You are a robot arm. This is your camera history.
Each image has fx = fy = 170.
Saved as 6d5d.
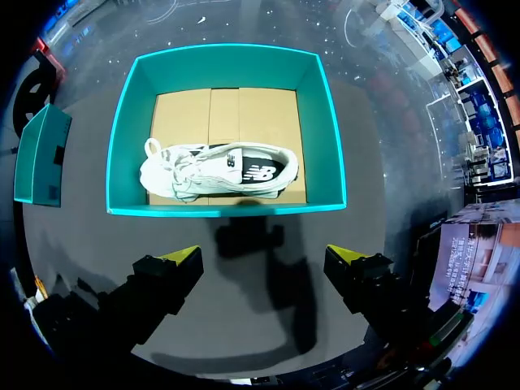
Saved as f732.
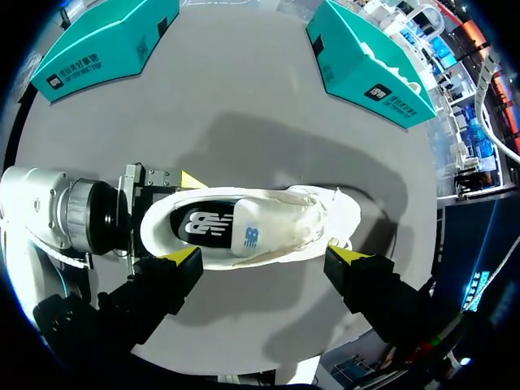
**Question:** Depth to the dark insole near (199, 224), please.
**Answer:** roughly 19 cm

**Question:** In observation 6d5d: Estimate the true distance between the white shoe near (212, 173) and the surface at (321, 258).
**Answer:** roughly 32 cm

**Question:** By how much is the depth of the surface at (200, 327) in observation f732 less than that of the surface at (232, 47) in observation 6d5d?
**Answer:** 3 cm

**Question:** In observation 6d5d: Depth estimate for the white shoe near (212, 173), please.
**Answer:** roughly 25 cm

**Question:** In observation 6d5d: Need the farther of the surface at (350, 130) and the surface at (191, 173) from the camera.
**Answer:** the surface at (350, 130)

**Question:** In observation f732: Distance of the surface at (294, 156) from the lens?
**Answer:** roughly 28 cm

